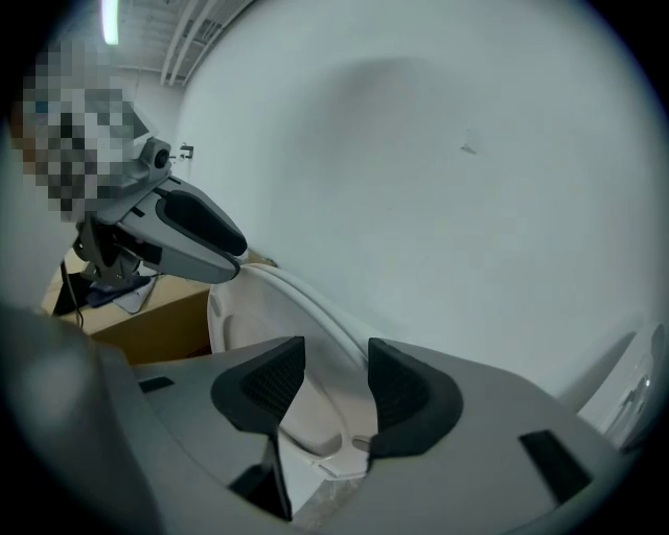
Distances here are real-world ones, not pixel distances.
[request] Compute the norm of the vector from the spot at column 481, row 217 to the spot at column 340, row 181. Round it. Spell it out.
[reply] twenty-eight centimetres
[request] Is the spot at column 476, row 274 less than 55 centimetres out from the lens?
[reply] yes
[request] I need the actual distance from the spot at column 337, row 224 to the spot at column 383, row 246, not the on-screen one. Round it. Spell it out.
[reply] eleven centimetres
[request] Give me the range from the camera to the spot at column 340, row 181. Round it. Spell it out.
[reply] thirty-two centimetres
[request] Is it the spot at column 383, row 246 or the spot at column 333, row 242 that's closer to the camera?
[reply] the spot at column 383, row 246
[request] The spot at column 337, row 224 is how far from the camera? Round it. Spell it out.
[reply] thirty-four centimetres
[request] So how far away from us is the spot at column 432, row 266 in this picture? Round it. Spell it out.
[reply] twenty-six centimetres
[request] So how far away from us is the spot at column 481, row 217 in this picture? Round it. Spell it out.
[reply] twenty centimetres
